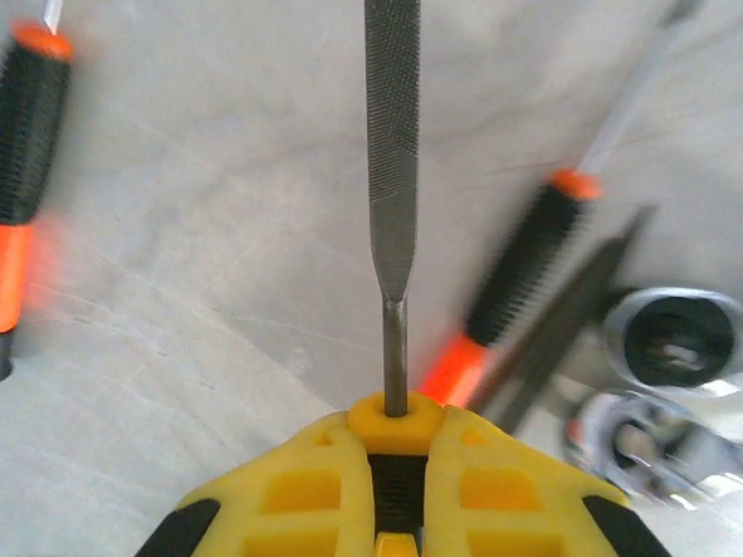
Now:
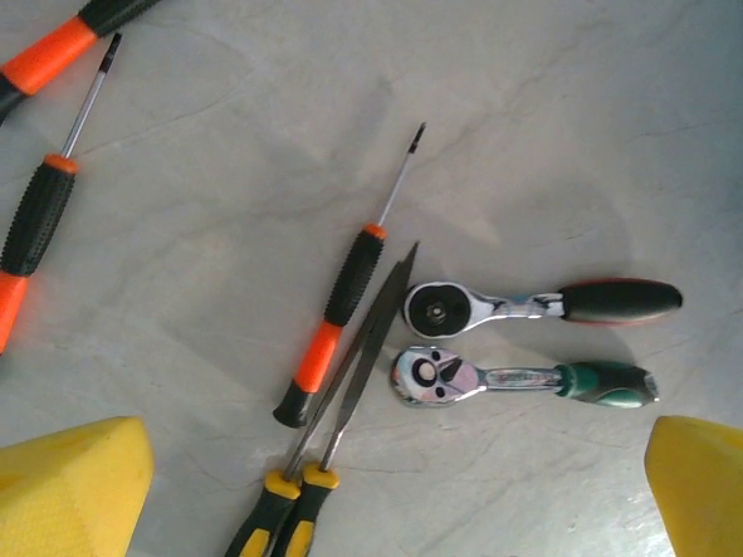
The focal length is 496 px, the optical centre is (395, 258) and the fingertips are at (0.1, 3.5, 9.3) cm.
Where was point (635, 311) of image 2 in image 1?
out of view
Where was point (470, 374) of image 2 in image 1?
[718, 456]
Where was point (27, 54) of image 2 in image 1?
out of view
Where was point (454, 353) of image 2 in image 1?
[689, 414]
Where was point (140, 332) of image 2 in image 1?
[182, 311]
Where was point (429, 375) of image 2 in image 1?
[638, 451]
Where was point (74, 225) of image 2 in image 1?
[80, 144]
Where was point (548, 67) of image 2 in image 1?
out of view
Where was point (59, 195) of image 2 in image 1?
[49, 96]
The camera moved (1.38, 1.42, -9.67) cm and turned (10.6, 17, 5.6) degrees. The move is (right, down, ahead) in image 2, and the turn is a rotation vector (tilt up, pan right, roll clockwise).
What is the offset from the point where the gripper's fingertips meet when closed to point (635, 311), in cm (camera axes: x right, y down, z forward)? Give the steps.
Same point in image 1: out of view, so can't triangulate
Depth ≈ 24.7 cm
Right of the camera ≈ 12.1 cm
Down from the camera ≈ 2.7 cm
Offset = (right, down, depth) − fingertips = (12.1, 2.7, 24.7) − (0.1, 3.5, 9.3) = (12.0, -0.8, 15.4) cm
Between the fingers? no
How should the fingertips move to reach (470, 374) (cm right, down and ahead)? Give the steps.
Same point in image 1: (718, 456)
Lens distortion: small
Corrected for the turn = (718, 456) rotated by (-10.6, -17, -5.6) degrees = (575, 509)
Parallax in y = 509 − 374 = 135 px
Pixels from centre = 509 − 258 = 251 px
Depth = (focal length × move down − pixels from centre × move ahead) ÷ parallax = (496 × 1.42 − 251 × (-9.67)) ÷ 135 = (704.32 − (-2427.17)) ÷ 135 = 3131.49 ÷ 135 = 23.2 cm
Right of the camera = (x − centre x) × depth ÷ focal length = (470 − 395) × 23.2 ÷ 496 = 3.5 cm
Down from the camera = (y − centre y) × depth ÷ focal length = (374 − 258) × 23.2 ÷ 496 = 5.4 cm
Offset = (right, down, depth) − fingertips = (3.5, 5.4, 23.2) − (0.1, 3.5, 9.3) = (3.4, 1.9, 13.9) cm
Between the fingers? no
